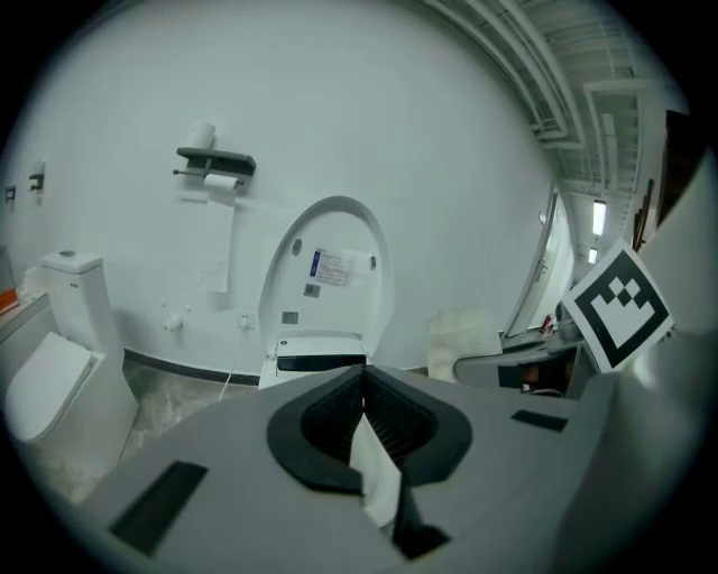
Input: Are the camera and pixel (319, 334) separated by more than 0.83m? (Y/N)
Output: N
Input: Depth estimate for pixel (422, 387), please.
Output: The camera is 7.6cm from pixel (422, 387).
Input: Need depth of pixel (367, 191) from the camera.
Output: Maybe 64.9cm.
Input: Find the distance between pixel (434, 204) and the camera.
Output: About 77.1cm.
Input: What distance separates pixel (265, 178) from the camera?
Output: I'd say 51.0cm.
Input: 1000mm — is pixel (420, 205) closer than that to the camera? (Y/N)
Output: Y
